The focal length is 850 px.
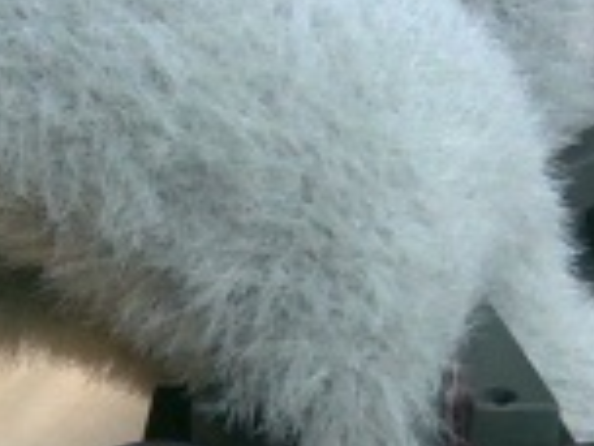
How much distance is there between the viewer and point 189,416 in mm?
84

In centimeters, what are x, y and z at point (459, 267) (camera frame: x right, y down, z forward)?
(1.7, 0.5, 8.8)

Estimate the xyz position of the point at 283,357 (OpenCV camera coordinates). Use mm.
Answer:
(-1, 13, 80)

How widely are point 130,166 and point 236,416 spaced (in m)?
0.026

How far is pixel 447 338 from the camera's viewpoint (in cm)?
8.6

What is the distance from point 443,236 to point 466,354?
0.49 inches

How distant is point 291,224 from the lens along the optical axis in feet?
0.263

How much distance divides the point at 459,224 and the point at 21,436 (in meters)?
0.183

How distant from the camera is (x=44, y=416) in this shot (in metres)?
0.240

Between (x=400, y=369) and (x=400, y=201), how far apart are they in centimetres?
1.6

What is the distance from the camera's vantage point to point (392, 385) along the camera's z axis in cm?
8.1

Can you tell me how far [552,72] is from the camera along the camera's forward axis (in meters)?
0.132

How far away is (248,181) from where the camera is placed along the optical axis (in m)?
0.079

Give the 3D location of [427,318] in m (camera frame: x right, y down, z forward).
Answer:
(0.013, 0.010, 0.084)

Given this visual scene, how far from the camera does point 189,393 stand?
0.281ft

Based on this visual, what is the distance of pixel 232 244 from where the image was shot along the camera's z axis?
3.12 inches
